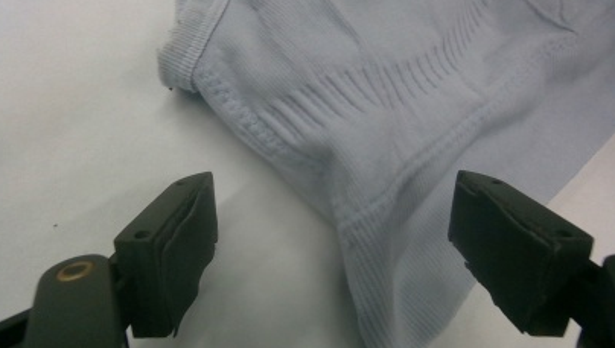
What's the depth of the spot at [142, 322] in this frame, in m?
Around 0.064m.
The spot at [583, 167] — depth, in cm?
About 15.8cm from the camera.
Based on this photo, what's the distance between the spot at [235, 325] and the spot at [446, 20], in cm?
Just about 14.0cm.
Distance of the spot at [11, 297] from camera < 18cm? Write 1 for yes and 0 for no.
1
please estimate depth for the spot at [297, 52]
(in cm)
Maybe 10.4cm.
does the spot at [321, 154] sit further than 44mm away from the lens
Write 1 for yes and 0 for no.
1
